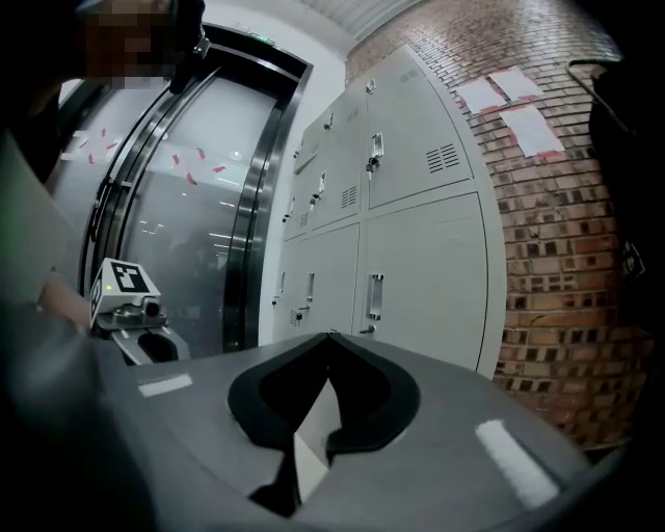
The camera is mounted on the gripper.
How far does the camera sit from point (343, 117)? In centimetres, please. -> 58.8 cm
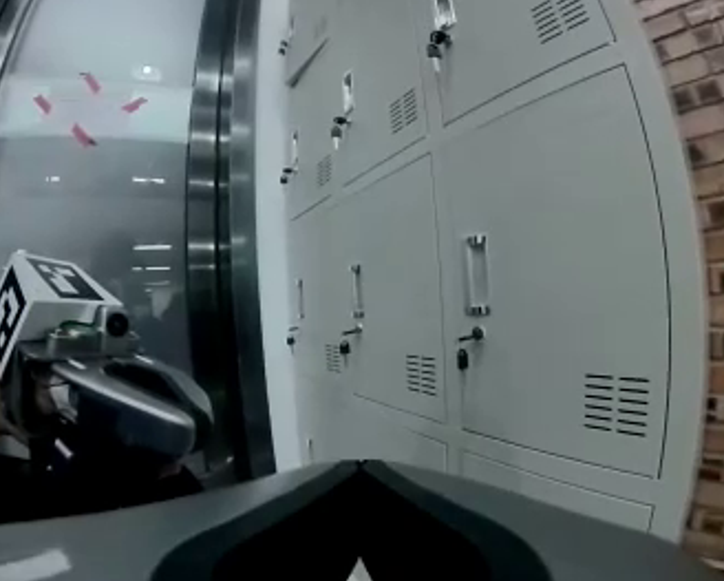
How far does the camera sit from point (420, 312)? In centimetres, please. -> 51.4 cm
